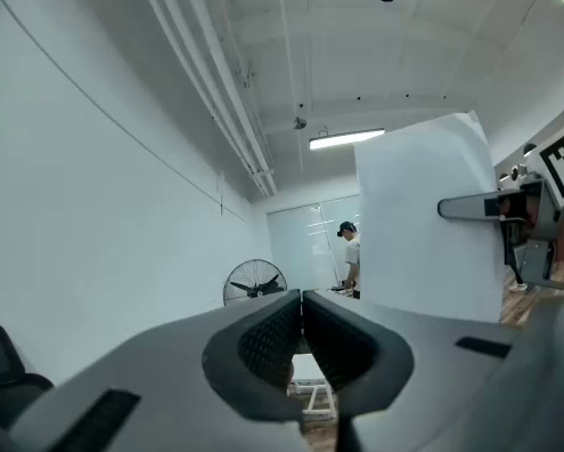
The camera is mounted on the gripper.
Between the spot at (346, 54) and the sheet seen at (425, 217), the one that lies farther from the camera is the spot at (346, 54).
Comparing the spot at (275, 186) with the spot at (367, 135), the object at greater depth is the spot at (275, 186).
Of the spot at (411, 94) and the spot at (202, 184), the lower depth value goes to the spot at (202, 184).
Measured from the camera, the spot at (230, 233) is 2.3 metres away.
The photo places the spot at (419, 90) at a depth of 2.1 metres.
